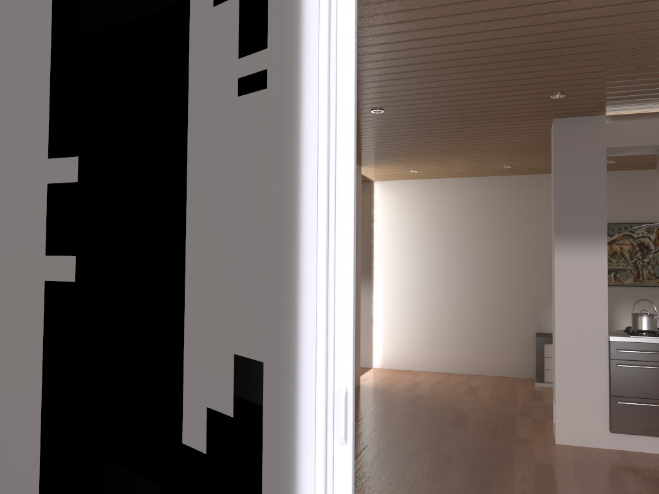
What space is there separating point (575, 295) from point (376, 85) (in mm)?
2383

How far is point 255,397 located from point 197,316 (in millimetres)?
329

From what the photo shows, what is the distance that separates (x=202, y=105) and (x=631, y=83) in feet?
10.6

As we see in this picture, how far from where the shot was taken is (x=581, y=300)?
4672 millimetres

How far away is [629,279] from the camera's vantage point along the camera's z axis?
7182mm

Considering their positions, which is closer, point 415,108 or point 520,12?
point 520,12

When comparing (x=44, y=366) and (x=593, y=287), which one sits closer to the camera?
(x=44, y=366)

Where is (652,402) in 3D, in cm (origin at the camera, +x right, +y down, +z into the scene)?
(249, 120, 441)

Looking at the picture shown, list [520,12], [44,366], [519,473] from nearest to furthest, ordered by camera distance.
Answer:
[44,366]
[520,12]
[519,473]

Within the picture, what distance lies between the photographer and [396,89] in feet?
13.3

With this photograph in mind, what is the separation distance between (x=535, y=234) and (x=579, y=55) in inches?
176

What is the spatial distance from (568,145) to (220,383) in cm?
394

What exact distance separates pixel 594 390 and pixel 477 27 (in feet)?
10.3

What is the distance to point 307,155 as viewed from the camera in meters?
1.78

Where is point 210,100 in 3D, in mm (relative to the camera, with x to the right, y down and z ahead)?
(-396, -486, 1895)

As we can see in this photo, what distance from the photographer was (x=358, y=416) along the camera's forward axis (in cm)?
551

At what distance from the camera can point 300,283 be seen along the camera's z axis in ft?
5.79

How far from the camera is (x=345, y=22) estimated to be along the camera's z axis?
178 centimetres

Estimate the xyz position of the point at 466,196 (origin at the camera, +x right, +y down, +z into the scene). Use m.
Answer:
(1.90, -0.70, 7.88)

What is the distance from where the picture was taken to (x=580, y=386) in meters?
4.65

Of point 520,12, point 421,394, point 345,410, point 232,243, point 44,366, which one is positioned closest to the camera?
point 345,410

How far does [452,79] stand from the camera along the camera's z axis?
3.82 m

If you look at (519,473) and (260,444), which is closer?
(260,444)
